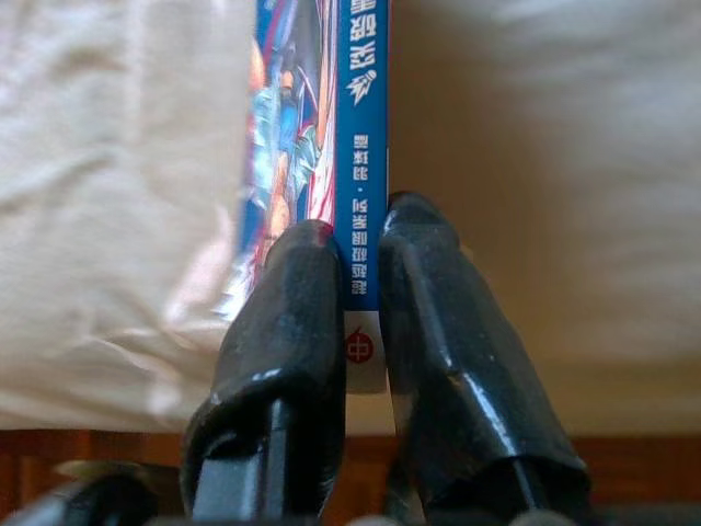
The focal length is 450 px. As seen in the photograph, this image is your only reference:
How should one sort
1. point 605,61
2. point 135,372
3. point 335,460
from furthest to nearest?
1. point 135,372
2. point 605,61
3. point 335,460

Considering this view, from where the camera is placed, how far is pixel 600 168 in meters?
0.15

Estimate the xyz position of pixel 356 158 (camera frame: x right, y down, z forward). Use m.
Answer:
(0.002, -0.019, 0.081)

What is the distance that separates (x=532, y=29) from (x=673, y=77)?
0.163 feet

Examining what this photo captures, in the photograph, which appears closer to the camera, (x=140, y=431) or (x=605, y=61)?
(x=605, y=61)

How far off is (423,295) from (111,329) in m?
0.23

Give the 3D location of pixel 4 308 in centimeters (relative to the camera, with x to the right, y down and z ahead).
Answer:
(-21.3, 3.1, 27.2)

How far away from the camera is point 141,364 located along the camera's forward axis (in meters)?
0.24

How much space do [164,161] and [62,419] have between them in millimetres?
182

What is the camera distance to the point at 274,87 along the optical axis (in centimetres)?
17.8

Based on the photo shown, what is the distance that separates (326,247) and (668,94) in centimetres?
14.2

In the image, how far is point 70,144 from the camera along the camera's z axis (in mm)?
261

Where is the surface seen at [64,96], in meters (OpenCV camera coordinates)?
(-0.172, -0.099, 0.265)

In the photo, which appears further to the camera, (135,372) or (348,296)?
(135,372)

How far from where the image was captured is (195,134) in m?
0.23

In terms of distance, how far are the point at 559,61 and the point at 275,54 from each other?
110 millimetres

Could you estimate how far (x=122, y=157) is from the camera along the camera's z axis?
24.5 centimetres

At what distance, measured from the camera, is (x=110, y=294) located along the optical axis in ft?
0.80

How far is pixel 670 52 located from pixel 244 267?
7.22 inches

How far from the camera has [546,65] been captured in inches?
6.22

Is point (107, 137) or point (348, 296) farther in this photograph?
point (107, 137)

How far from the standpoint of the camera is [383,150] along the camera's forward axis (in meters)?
0.08

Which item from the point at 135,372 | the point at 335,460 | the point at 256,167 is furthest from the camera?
the point at 135,372
